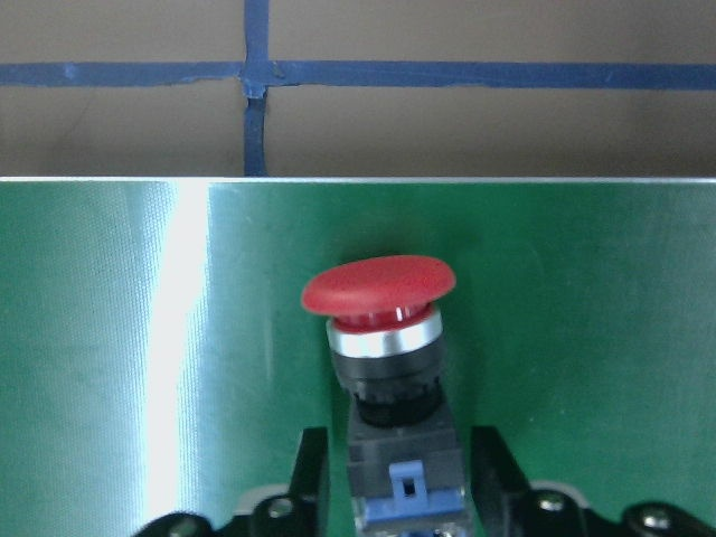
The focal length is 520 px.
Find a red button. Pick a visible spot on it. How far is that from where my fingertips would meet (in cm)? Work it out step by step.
Where the fingertips would meet: at (399, 459), depth ≈ 16.0 cm
Red button: at (378, 293), depth ≈ 13.0 cm
Ahead = object depth − fingertip depth = 13.0 − 16.0 = -3.0 cm
Right of the fingertips ≈ -0.7 cm
Down from the fingertips ≈ -5.3 cm
Straight-line distance = √(ahead² + right² + down²) = √((-3.0)² + (-0.7)² + (-5.3)²) = 6.1 cm
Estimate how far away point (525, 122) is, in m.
0.211
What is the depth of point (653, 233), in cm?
14.9
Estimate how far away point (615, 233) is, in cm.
14.9
